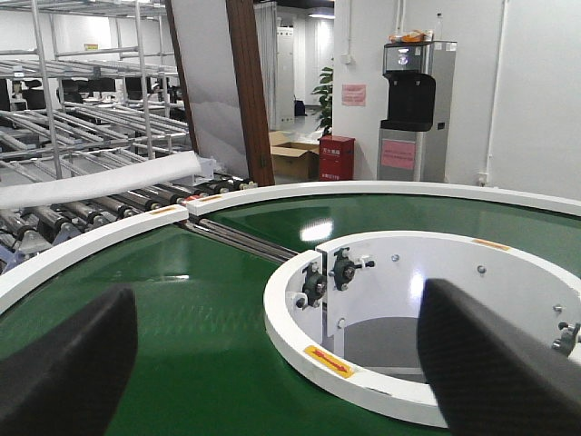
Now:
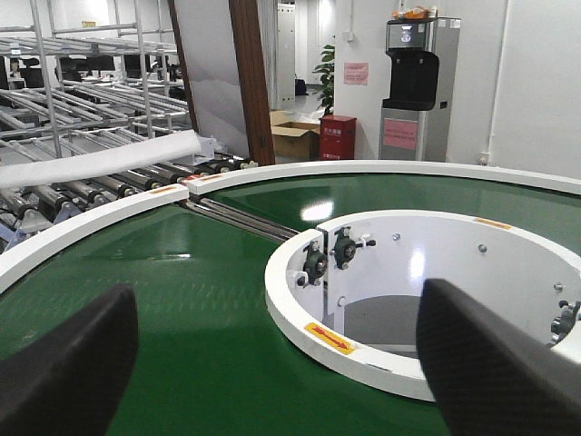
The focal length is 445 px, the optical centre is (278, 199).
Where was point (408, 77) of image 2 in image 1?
[405, 99]
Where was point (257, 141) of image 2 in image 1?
[256, 161]
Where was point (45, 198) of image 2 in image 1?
[45, 219]
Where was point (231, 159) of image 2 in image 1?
[230, 179]
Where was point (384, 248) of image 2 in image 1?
[383, 269]
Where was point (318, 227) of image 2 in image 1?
[317, 248]
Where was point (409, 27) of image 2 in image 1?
[406, 50]
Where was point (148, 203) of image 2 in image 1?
[148, 224]
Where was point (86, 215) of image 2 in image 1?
[86, 236]
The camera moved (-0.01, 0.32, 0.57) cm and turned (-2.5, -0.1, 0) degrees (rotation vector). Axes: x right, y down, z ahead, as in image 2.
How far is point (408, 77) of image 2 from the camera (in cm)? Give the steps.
Match in image 1: (405, 99)
Lens distortion: small
Corrected for the turn = (405, 99) rotated by (2.5, 0.1, 0) degrees = (407, 78)
Disparity in x = 407 - 408 = -1 px, too small to triangulate
Depth: about 341.0 cm
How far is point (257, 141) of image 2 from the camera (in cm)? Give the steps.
Match in image 1: (256, 161)
Lens distortion: small
Corrected for the turn = (256, 161) rotated by (2.5, 0.1, 0) degrees = (257, 141)
Disparity in x = 257 - 257 = 0 px, too small to triangulate
Depth: about 196.6 cm
